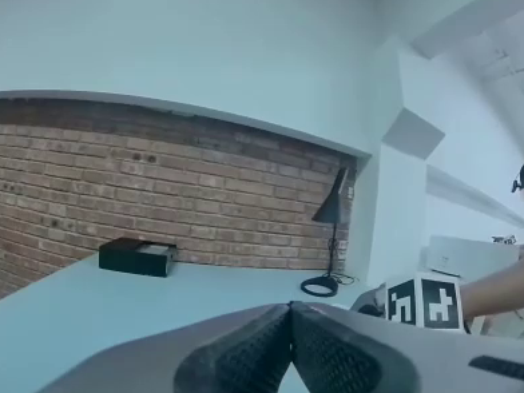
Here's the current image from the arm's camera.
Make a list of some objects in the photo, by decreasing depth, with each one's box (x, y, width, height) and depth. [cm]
black desk lamp: [301, 168, 47, 130]; 76.9 cm
black box: [99, 238, 77, 39]; 59.2 cm

